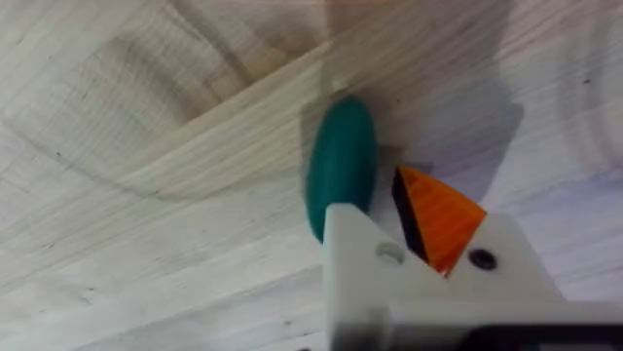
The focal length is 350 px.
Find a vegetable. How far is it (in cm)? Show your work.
Location: (340, 160)
Edge pixels: (307, 164), (376, 174)
Span in the image = sqrt((376 - 307)**2 + (174 - 164)**2) = 70 px
Actual span ~ 3.6 cm
Distance = focal length * actual span / span in the image = 350 * 3.6 / 70 = 18.0 cm
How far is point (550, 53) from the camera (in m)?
0.153
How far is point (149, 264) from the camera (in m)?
0.239
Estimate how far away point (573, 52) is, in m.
0.152
